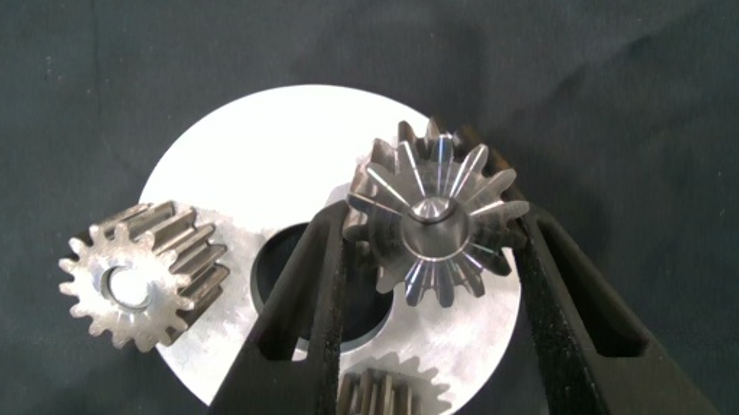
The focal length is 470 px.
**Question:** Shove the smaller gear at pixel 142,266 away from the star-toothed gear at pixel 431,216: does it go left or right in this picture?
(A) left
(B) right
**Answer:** A

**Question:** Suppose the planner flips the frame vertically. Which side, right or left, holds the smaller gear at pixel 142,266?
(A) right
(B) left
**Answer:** B

